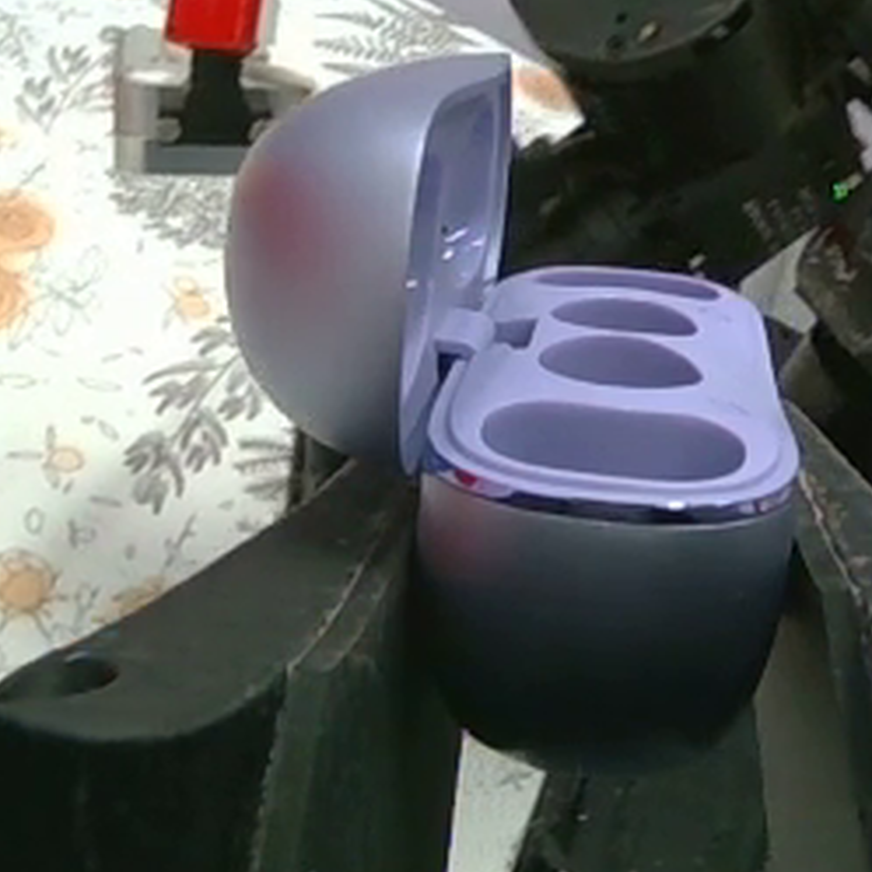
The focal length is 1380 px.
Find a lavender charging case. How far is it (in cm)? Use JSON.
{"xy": [586, 418], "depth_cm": 9.9}
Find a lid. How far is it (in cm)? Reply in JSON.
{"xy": [365, 201], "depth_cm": 8.9}
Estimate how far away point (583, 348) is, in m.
0.12
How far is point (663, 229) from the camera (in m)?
0.33
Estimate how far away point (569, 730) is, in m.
0.09
